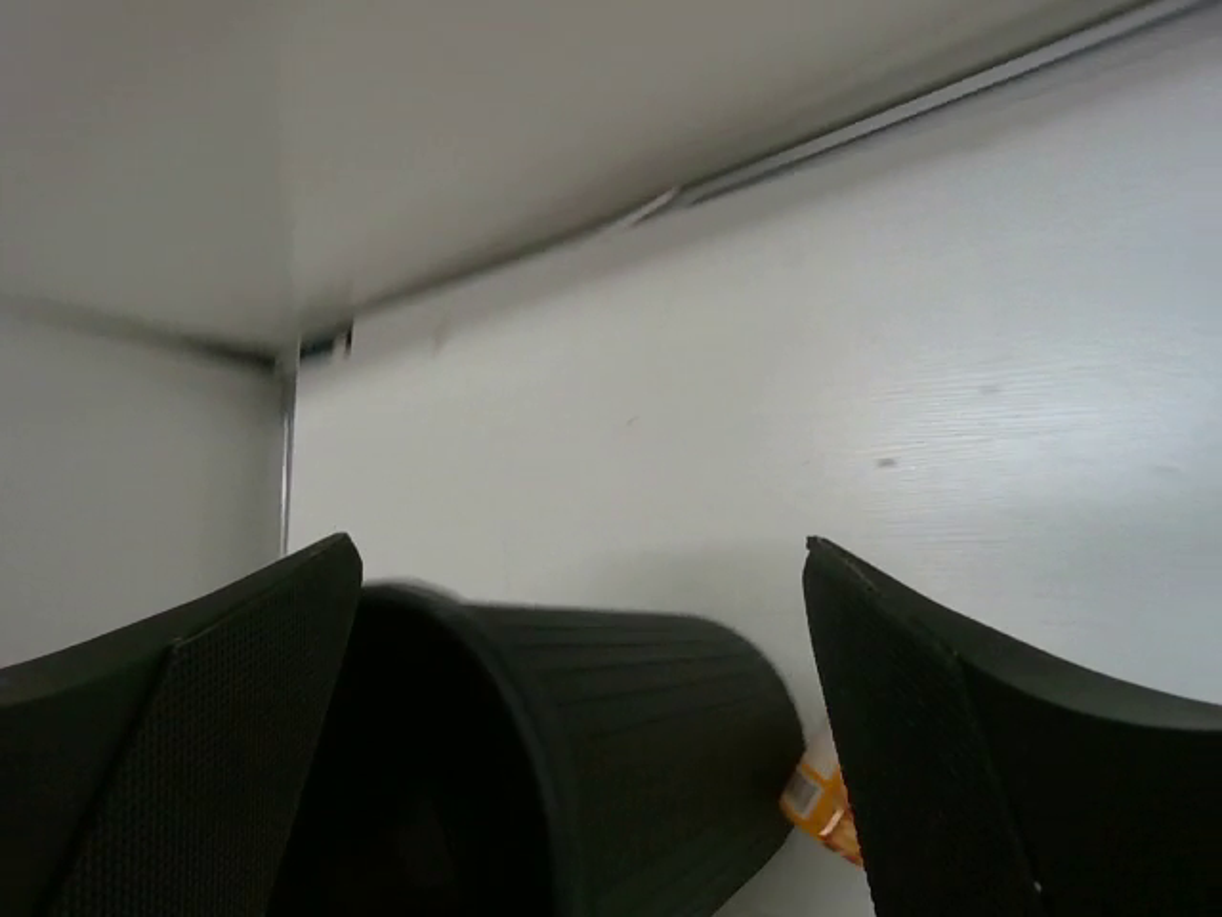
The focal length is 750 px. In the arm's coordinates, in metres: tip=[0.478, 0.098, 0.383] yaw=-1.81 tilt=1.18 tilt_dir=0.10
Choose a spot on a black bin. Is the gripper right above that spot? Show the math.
Black bin: pixel (562, 763)
Going straight down, the gripper lands at: (994, 584)
Gap right in the image ≈ -0.108 m
Gap up in the image ≈ -0.073 m
Image right, in the arm's axes = (cos(yaw), sin(yaw)) = (cos(-1.81), sin(-1.81)) = (-0.237, -0.972)
Image up, in the arm's axes = (-sin(yaw), cos(yaw)) = (0.972, -0.237)
Move = gap right * image right + gap up * image up = -0.108 * (-0.237, -0.972) + (-0.073) * (0.972, -0.237) = (-0.045, 0.122) m
Goal = tip + move = (0.478, 0.098) + (-0.045, 0.122) = (0.433, 0.220) m
Distance to move = sqrt((-0.045)^2 + 0.122^2) = 0.130 m
Lined up (within 0.02 m)? 0.130 >= 0.02, so no
